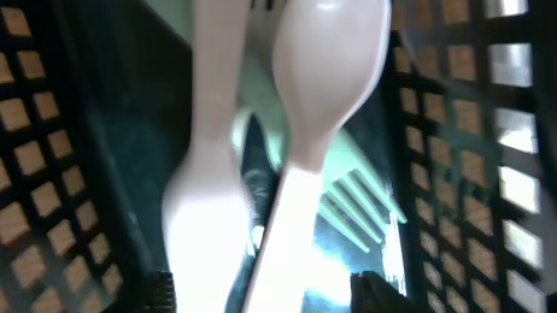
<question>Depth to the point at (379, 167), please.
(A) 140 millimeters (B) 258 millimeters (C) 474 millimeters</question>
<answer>A</answer>
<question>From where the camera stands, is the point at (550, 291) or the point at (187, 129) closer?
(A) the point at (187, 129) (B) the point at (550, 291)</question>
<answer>B</answer>
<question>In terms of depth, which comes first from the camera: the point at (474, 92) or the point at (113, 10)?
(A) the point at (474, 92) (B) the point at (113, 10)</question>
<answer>A</answer>
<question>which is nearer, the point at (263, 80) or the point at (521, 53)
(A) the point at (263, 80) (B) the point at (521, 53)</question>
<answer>B</answer>
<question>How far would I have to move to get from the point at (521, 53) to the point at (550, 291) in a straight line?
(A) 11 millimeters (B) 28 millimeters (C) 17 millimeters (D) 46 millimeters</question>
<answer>D</answer>
